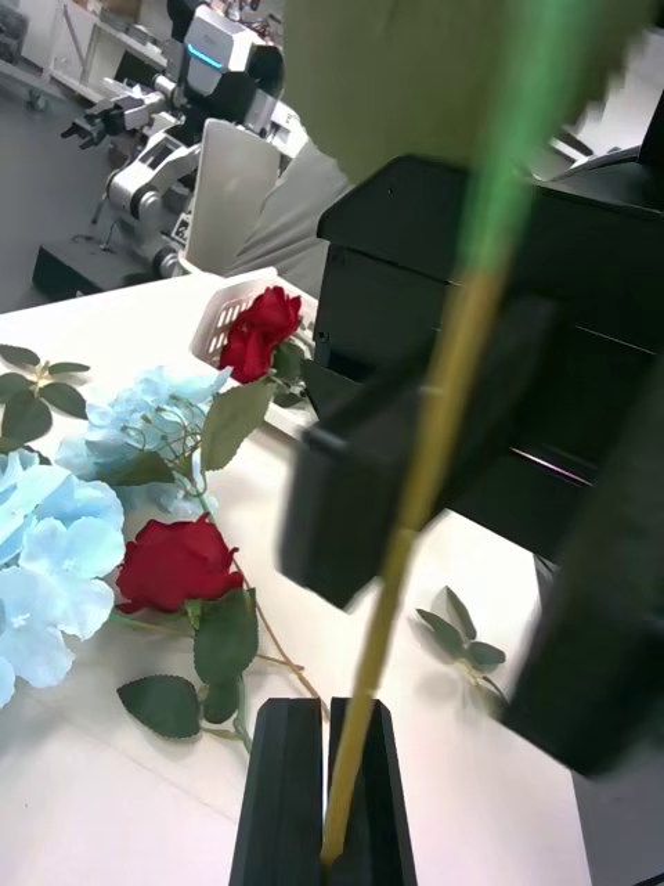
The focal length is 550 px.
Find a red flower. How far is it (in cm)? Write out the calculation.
Position in the image: (165, 568)
Endpoints: (120, 569), (231, 560)
Size in the image = sqrt((231 - 120)^2 + (569 - 560)^2) = 111 px
Real size ≈ 7.6 cm
Depth = focal length * real size / size in the image = 550 * 7.6 / 111 = 37.7 cm
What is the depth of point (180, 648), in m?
0.38
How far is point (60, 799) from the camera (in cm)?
27.9
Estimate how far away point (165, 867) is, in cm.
27.7
